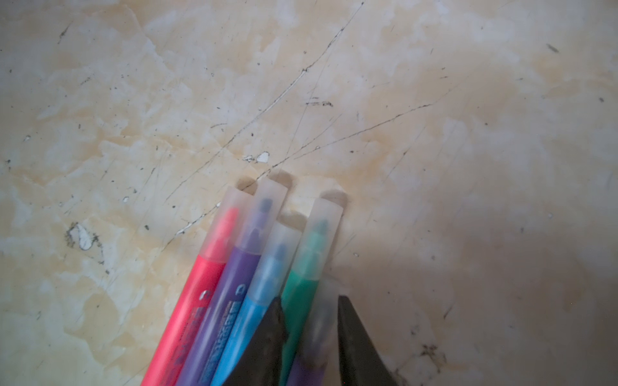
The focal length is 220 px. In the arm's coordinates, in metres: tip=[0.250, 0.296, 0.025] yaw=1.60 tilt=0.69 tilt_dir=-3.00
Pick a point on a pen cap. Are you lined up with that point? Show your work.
Pen cap: at (323, 318)
Where the gripper would land if lowered straight down: (314, 305)
Error right in the image ≈ 0.004 m
Error up in the image ≈ -0.006 m
Image right, in the arm's axes = (cos(yaw), sin(yaw)) = (cos(1.60), sin(1.60)) = (-0.029, 1.000)
Image up, in the arm's axes = (-sin(yaw), cos(yaw)) = (-1.000, -0.029)
Move = error right * image right + error up * image up = 0.004 * (-0.029, 1.000) + (-0.006) * (-1.000, -0.029) = (0.006, 0.004) m
Goal = tip + move = (0.250, 0.296) + (0.006, 0.004) = (0.256, 0.300) m
Distance to move = sqrt(0.006^2 + 0.004^2) = 0.007 m
Lined up (within 0.02 m)? 0.007 < 0.02, so yes
